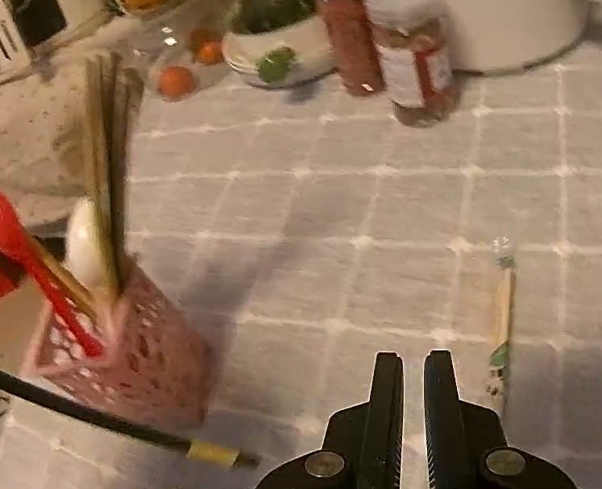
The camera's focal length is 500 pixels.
Let me know the depth of the surface at [498, 352]. Use centimeters. No need to be exact. -> Around 27 centimetres.
what depth is the surface at [240, 182] at
Use centimeters. No need to be exact. -> Depth: 45 centimetres.
Between the surface at [570, 422] and the surface at [263, 391], which is at greater depth? -> The surface at [263, 391], I'd say.
Guess how far the surface at [273, 348] is from the lens. Use centimeters. No need to be exact. -> 33 centimetres from the camera.
